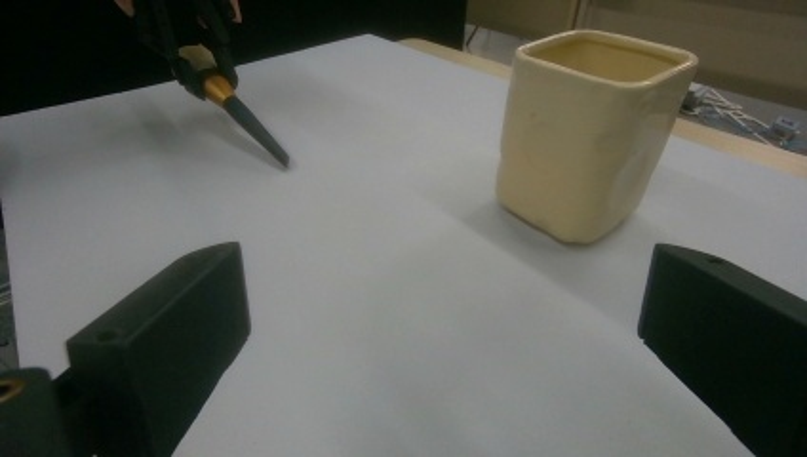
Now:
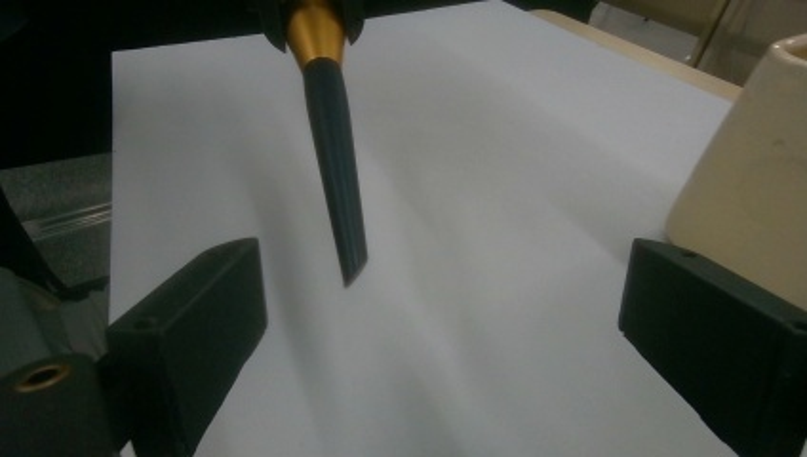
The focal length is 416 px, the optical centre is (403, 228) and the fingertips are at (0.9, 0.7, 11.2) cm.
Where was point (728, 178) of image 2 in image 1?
[517, 146]
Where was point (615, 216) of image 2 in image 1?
[463, 192]
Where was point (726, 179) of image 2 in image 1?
[516, 147]
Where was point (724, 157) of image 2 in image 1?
[510, 131]
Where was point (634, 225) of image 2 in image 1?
[477, 196]
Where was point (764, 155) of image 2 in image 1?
[528, 125]
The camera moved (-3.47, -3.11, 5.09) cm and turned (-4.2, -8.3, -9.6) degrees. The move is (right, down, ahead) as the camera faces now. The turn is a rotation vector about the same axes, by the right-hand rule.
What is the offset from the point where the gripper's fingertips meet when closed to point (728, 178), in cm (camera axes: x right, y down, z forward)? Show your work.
In image 1: (517, 146)
Lens distortion: small
Corrected for the turn = (517, 146) rotated by (4.2, 8.3, 9.6) degrees = (603, 135)
Disparity in x = 603 - 728 = -125 px
Pixels from centre = 603 - 403 = 200 px
Depth = (focal length * move right - pixels from centre * move ahead) / disparity = (416 * (-3.47) - 200 * 5.09) / (-125) = (-1443.52 - 1018) / (-125) = -2461.52 / (-125) = 19.7 cm
Right of the camera ≈ 15.6 cm
Down from the camera ≈ -2.4 cm
From the fingertips = (right, down, depth) - fingertips = (15.6, -2.4, 19.7) - (0.9, 0.7, 11.2) = (14.7, -3.1, 8.5) cm
Between the fingers? no
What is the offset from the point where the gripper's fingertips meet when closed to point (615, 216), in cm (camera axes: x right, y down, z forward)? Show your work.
In image 1: (463, 192)
Lens distortion: small
Corrected for the turn = (463, 192) rotated by (4.2, 8.3, 9.6) degrees = (535, 176)
Disparity in x = 535 - 615 = -80 px
Pixels from centre = 535 - 403 = 132 px
Depth = (focal length * move right - pixels from centre * move ahead) / disparity = (416 * (-3.47) - 132 * 5.09) / (-80) = (-1443.52 - 671.88) / (-80) = -2115.4 / (-80) = 26.4 cm
Right of the camera ≈ 13.6 cm
Down from the camera ≈ -0.8 cm
From the fingertips = (right, down, depth) - fingertips = (13.6, -0.8, 26.4) - (0.9, 0.7, 11.2) = (12.7, -1.5, 15.2) cm
Between the fingers? no
